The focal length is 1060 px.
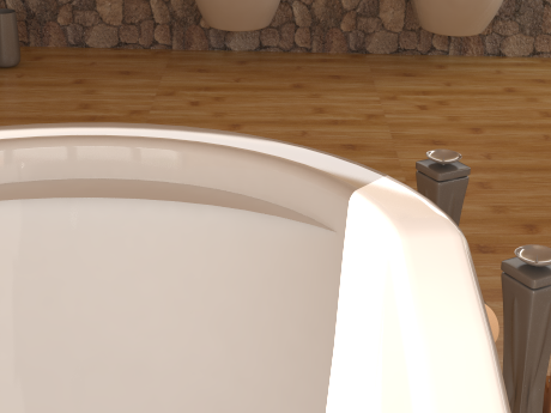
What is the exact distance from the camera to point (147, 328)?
1.47 meters

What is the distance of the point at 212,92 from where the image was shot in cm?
400

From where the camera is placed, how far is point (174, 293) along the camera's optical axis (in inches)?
57.2

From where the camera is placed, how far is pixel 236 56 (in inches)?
177

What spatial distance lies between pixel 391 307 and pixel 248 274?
32 centimetres

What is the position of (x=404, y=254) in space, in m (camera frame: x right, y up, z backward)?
(0.14, -0.05, -1.12)

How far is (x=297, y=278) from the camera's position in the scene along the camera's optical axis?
135 centimetres

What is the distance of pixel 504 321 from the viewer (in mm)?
1655

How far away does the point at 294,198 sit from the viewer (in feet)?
4.37

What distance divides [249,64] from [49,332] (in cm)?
302

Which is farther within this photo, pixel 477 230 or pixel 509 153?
pixel 509 153

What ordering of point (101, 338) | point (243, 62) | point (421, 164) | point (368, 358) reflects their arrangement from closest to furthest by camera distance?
point (368, 358) → point (101, 338) → point (421, 164) → point (243, 62)

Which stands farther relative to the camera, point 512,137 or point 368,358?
point 512,137

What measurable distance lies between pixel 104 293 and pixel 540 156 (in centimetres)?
225

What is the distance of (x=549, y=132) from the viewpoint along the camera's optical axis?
11.9ft

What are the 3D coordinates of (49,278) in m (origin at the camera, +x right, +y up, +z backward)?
(-0.30, -0.09, -1.45)

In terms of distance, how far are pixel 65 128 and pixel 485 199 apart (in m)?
1.85

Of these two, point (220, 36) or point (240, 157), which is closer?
point (240, 157)

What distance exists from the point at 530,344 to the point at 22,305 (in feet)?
2.46

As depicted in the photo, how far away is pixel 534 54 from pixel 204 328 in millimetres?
3438

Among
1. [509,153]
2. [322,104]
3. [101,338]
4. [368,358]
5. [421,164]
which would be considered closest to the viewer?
[368,358]

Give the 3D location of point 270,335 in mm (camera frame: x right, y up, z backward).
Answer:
(-6, -168, -1399)

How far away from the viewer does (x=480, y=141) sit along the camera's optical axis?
3.53m
